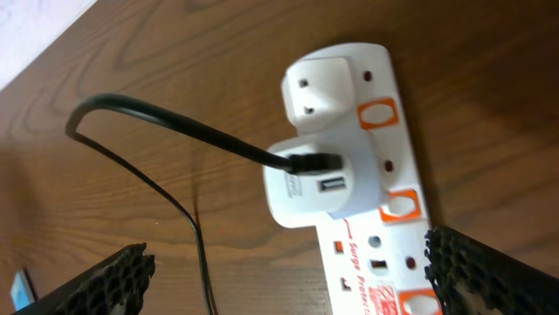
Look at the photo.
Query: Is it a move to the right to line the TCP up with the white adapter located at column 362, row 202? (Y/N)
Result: Y
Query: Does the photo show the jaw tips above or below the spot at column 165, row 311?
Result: above
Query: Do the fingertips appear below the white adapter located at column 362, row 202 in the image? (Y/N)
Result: Y
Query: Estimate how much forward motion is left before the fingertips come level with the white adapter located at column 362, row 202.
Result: 45 millimeters
